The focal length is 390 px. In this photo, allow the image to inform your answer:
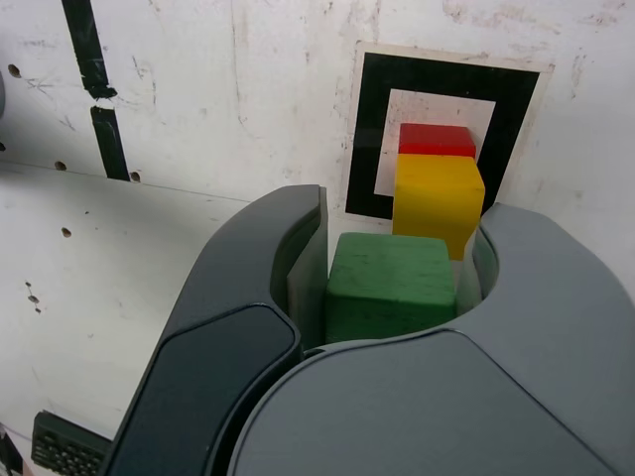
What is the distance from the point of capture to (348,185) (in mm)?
267

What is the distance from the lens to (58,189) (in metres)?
0.32

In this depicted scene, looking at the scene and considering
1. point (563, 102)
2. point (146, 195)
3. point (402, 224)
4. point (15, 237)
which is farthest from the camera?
point (15, 237)

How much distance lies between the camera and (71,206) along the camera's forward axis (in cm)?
32.7

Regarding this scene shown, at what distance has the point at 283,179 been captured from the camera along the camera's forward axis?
0.28 meters

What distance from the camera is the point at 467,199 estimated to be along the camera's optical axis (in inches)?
6.71

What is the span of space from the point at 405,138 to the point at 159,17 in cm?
16.5

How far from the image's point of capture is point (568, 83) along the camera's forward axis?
0.683 feet

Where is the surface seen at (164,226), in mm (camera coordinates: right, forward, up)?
(-124, 318, 10)

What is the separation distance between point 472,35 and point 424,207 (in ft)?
0.34

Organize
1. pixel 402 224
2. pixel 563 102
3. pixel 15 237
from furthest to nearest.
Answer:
pixel 15 237 > pixel 563 102 > pixel 402 224

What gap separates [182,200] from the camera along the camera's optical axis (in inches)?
11.86

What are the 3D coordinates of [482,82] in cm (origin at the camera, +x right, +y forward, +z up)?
(9.5, 21.7, 8.8)

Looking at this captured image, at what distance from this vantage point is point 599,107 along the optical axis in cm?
21.1

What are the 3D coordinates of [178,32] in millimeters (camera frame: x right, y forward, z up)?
(-83, 235, 126)

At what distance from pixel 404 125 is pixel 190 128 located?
0.14 meters

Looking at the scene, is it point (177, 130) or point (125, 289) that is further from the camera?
point (125, 289)

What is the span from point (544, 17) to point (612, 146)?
0.09 metres

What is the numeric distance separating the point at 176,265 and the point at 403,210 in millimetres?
230

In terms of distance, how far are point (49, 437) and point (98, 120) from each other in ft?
1.55

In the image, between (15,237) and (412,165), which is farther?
(15,237)

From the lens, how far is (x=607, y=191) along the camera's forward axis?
9.22 inches
